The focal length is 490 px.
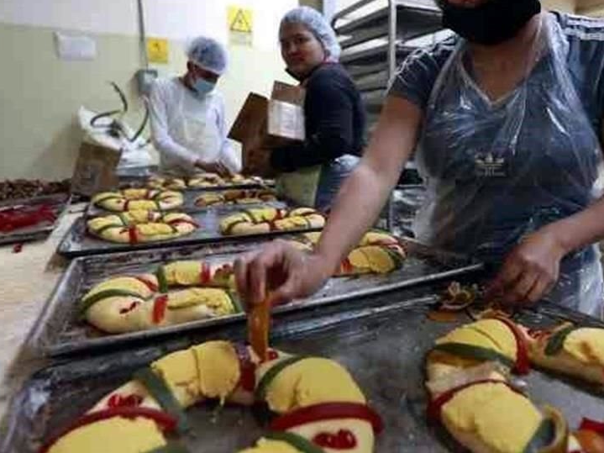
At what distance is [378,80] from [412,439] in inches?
96.3

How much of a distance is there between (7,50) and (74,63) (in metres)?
0.40

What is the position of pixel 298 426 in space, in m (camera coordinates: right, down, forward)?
(0.00, 0.22, 0.54)

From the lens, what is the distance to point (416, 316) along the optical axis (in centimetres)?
85

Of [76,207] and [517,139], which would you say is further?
[76,207]

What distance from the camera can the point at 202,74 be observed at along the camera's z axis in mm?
2992

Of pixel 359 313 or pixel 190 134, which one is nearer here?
pixel 359 313

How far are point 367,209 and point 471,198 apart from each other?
0.84 ft

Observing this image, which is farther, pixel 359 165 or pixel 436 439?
pixel 359 165

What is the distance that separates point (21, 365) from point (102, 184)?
1.62 m

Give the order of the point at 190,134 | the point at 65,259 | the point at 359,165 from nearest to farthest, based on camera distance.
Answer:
1. the point at 359,165
2. the point at 65,259
3. the point at 190,134

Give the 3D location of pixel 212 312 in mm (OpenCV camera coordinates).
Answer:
(-151, 145, 842)

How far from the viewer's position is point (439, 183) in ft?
3.52

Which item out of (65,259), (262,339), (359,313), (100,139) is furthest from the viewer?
(100,139)

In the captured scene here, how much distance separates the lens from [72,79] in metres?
3.75

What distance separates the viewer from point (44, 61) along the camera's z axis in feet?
11.9

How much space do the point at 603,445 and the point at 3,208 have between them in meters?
1.89

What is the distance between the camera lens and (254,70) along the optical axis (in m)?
4.41

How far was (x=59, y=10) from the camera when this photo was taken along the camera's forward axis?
3625 mm

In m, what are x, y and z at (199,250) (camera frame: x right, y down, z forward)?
(-0.26, 0.06, 1.29)

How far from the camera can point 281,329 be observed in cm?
80

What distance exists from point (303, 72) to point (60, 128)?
248 centimetres

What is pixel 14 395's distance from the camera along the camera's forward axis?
2.09 feet
